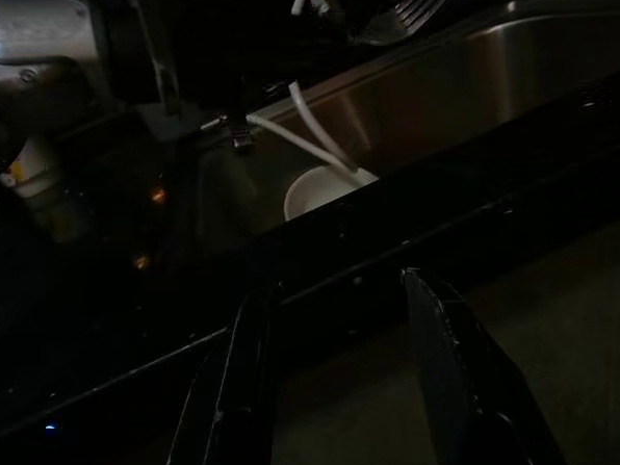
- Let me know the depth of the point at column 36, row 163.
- 62.2 cm
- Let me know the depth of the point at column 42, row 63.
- 20.2 cm
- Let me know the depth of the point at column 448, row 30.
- 49.8 cm
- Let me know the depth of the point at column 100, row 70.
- 21.0 cm
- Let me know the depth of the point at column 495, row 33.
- 48.6 cm
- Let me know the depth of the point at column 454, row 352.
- 7.7 cm
